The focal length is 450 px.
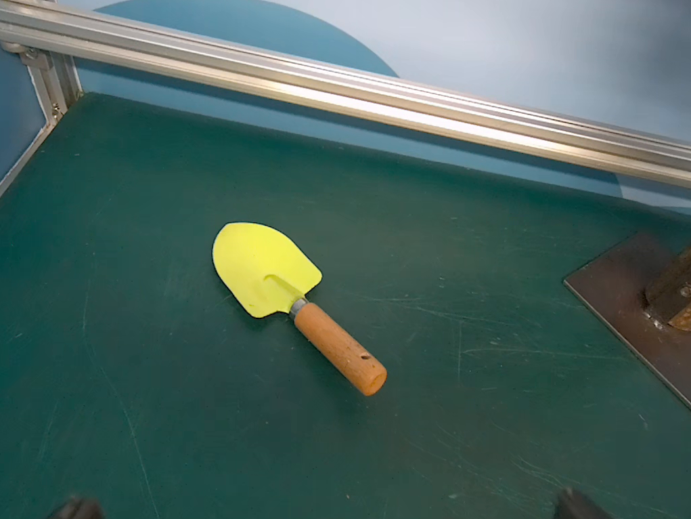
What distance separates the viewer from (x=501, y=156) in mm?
496

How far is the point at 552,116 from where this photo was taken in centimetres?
44.0

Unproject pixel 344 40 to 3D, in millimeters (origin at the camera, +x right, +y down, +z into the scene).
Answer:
(-2, -204, 446)

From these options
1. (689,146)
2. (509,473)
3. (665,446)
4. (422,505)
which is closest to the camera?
(422,505)

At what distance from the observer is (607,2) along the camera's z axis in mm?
397

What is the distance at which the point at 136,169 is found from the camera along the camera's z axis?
423 millimetres

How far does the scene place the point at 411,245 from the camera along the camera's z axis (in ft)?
1.39

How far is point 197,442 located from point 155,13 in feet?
1.27

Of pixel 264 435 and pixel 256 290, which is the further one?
pixel 256 290

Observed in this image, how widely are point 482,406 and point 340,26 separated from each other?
34.4cm

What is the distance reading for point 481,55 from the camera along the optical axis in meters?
0.44

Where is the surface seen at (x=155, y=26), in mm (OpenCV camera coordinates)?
(-182, -208, 418)

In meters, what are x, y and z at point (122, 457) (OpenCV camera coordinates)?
(-0.139, 0.114, 0.281)

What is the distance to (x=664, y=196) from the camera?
0.51 m

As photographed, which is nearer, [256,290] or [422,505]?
[422,505]

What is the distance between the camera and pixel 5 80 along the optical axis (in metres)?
0.41

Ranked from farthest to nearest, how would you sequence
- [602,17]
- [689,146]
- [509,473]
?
[689,146]
[602,17]
[509,473]

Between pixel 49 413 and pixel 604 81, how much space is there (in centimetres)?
53.4

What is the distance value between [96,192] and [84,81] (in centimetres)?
16.3

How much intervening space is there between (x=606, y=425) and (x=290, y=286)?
0.26 m

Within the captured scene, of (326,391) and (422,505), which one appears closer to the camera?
(422,505)

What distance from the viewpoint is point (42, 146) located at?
0.42 metres

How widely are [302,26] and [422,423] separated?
35.4 centimetres
